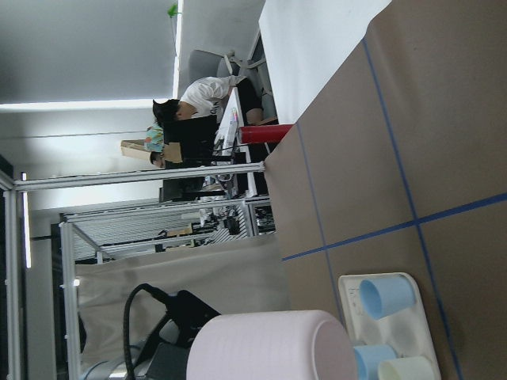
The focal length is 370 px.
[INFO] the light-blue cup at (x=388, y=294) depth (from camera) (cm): 67.9
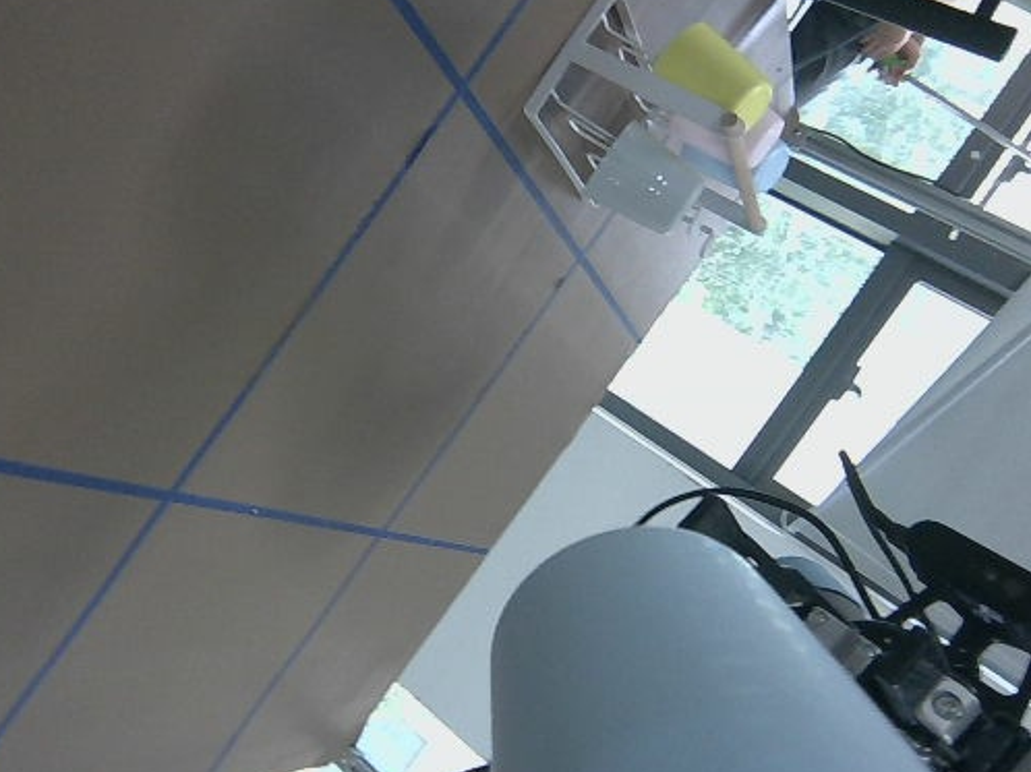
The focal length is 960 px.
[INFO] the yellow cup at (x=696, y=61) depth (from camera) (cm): 80.2
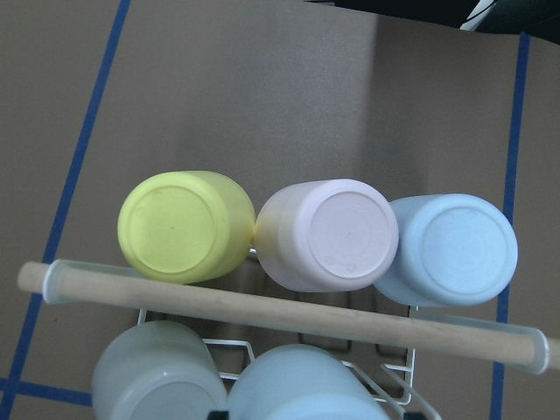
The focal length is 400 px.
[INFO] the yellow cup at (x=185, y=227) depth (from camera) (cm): 20.3
